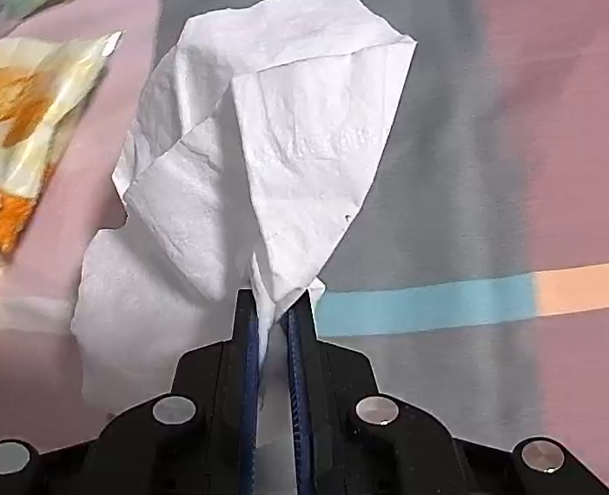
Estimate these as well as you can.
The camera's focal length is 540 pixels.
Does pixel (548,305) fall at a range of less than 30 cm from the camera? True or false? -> True
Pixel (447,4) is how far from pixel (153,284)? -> Just about 17.0 cm.
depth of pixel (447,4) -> Looks like 20.9 cm.
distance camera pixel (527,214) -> About 17.8 cm.
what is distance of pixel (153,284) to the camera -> I'd estimate 13.5 cm.
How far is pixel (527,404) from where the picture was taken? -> Looks like 16.0 cm.
